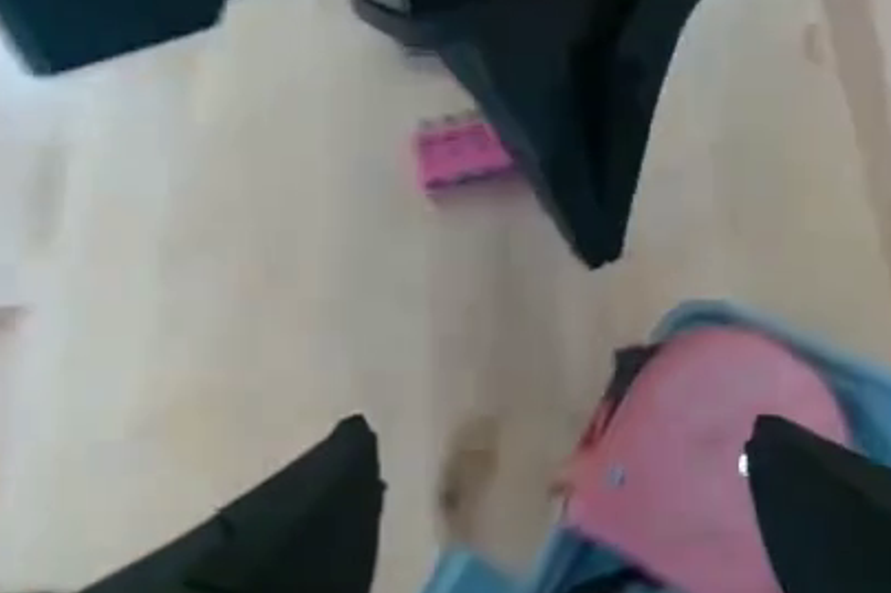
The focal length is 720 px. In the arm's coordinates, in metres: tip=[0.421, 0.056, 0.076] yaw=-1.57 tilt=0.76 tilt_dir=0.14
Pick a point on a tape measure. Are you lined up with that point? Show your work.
Tape measure: pixel (709, 488)
Where the gripper would land if it went straight down: (584, 509)
Offset right in the image: about 0.027 m
Offset up in the image: about 0.004 m
Image right, in the arm's axes = (cos(yaw), sin(yaw)) = (cos(-1.57), sin(-1.57)) = (0.001, -1.000)
Image up, in the arm's axes = (-sin(yaw), cos(yaw)) = (1.000, 0.001)
Move = offset right * image right + offset up * image up = 0.027 * (0.001, -1.000) + 0.004 * (1.000, 0.001) = (0.004, -0.027) m
New position = tip + move = (0.421, 0.056) + (0.004, -0.027) = (0.425, 0.029) m
Length of the move = sqrt(0.004^2 + (-0.027)^2) = 0.027 m
Lined up (within 0.02 m)? 0.027 >= 0.02, so no
